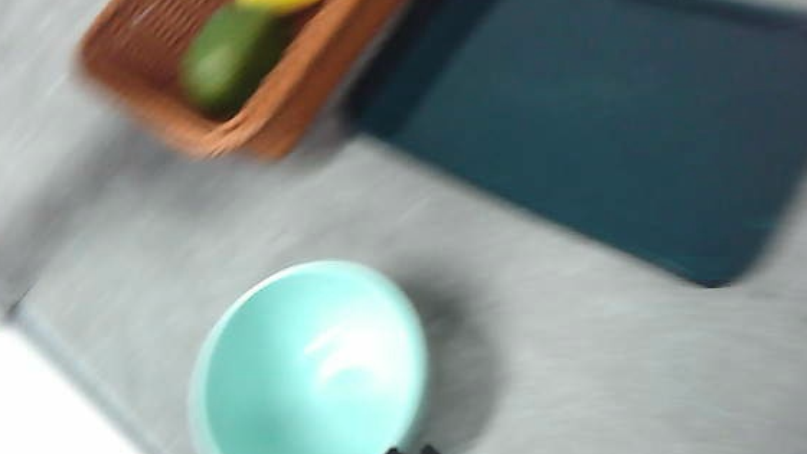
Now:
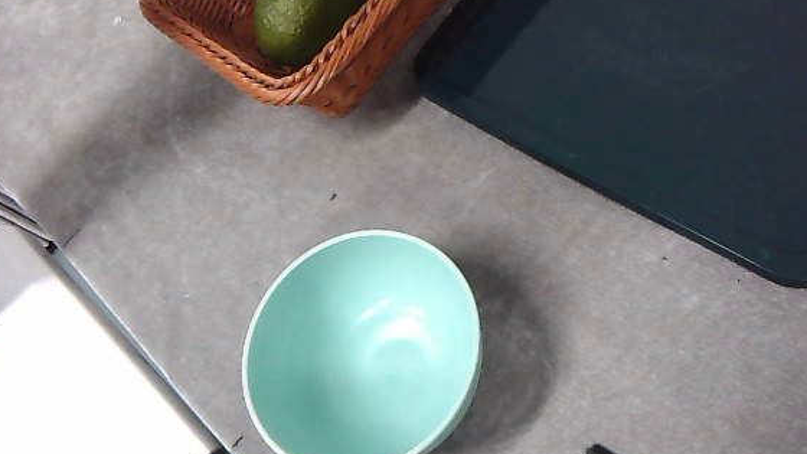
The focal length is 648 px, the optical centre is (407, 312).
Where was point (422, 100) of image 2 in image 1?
[361, 134]
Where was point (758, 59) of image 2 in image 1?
[666, 77]
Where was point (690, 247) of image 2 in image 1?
[617, 256]
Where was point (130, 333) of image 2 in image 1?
[88, 381]
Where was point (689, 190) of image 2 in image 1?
[611, 204]
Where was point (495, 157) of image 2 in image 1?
[431, 185]
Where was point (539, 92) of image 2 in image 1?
[468, 121]
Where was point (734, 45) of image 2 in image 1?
[643, 66]
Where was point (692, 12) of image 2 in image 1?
[603, 37]
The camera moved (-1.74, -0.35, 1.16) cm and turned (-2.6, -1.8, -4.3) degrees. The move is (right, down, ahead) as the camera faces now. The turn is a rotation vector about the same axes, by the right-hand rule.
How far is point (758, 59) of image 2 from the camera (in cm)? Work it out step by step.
Same point in image 1: (666, 77)
Lens distortion: small
With the camera's turn undone = (666, 77) rotated by (2.6, 1.8, 4.3) degrees = (713, 61)
Parallax in x = 713 − 758 = -45 px
Pixels from centre = 713 − 407 = 306 px
Depth = (focal length × move right − pixels from centre × move ahead) ÷ parallax = (648 × (-1.74) − 306 × 1.16) ÷ (-45) = (-1127.52 − 354.96) ÷ (-45) = -1482.48 ÷ (-45) = 32.9 cm
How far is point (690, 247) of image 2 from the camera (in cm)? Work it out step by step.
Same point in image 1: (617, 256)
Lens distortion: small
With the camera's turn undone = (617, 256) rotated by (2.6, 1.8, 4.3) degrees = (646, 242)
Parallax in x = 646 − 690 = -44 px
Pixels from centre = 646 − 407 = 239 px
Depth = (focal length × move right − pixels from centre × move ahead) ÷ parallax = (648 × (-1.74) − 239 × 1.16) ÷ (-44) = (-1127.52 − 277.24) ÷ (-44) = -1404.76 ÷ (-44) = 31.9 cm
